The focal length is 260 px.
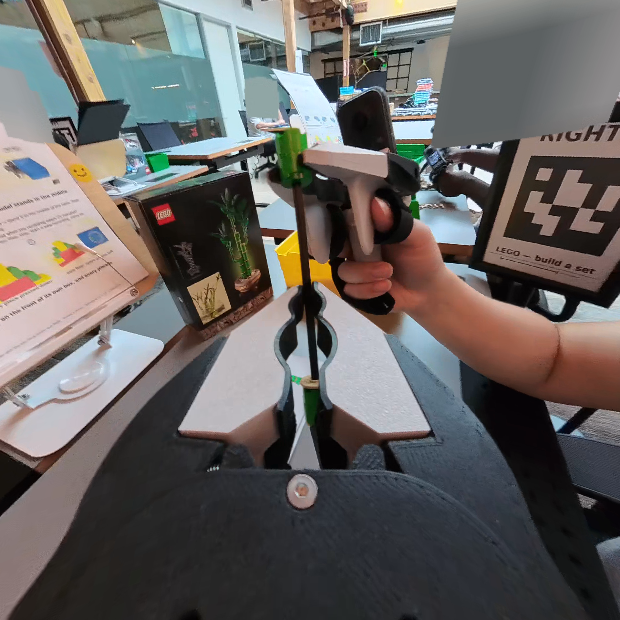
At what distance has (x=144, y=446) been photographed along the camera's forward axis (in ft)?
0.202

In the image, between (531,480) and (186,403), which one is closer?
(186,403)

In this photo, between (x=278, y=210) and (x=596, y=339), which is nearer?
(x=596, y=339)

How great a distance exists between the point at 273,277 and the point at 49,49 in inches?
123.05

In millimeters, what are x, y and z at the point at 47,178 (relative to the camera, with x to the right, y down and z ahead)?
(-341, -172, 339)

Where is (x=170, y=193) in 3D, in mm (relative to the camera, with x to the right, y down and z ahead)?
(-199, -166, 372)

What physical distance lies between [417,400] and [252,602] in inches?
2.13

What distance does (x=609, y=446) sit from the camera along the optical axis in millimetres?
406

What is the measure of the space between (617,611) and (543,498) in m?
0.076

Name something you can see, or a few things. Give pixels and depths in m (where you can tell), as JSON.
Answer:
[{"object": "tilted instruction sheet", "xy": [50, 234], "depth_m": 0.337}, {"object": "dark-topped table", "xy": [147, 318], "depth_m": 0.573}, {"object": "yellow bin", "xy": [295, 261]}, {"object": "black set box", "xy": [201, 248], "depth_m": 0.434}, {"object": "thin black axle", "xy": [307, 285], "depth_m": 0.135}]

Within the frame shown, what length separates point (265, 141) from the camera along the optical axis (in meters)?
2.854

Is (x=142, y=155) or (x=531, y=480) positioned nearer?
(x=531, y=480)

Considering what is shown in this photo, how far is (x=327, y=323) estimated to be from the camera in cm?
10.2

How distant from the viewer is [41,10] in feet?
6.266

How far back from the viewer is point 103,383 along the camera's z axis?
43.7 centimetres

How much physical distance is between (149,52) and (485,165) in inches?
217.80

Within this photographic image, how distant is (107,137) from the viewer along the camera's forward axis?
152.7 cm

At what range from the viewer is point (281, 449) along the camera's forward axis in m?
0.335
